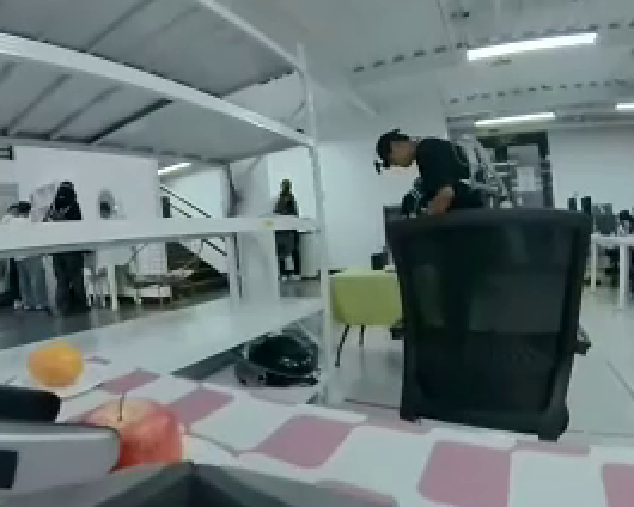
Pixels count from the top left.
Which is the more faraway one, the apple at (144, 436) or the spot at (348, 288)?
(A) the apple at (144, 436)
(B) the spot at (348, 288)
Answer:
B
Estimate how far from the lens the spot at (247, 405) is.
(A) 0.9 feet
(B) 1.8 feet
(C) 1.2 feet
Answer:
C
Where along the depth axis is the spot at (340, 209), counting from the camera?
(A) 11.6 feet
(B) 18.0 feet
(C) 27.9 feet
(D) 7.5 feet
Answer:
B
Find the depth of the spot at (372, 281).
(A) 7.7 feet
(B) 16.8 feet
Answer:
A
The spot at (374, 247) vs the spot at (434, 32), which is nearer the lens?
(A) the spot at (374, 247)
(B) the spot at (434, 32)
Answer:
B
Need depth of the spot at (352, 479) from the camera.
(A) 0.2 feet
(B) 0.1 feet
(C) 0.4 feet
(D) 0.8 feet
Answer:
D
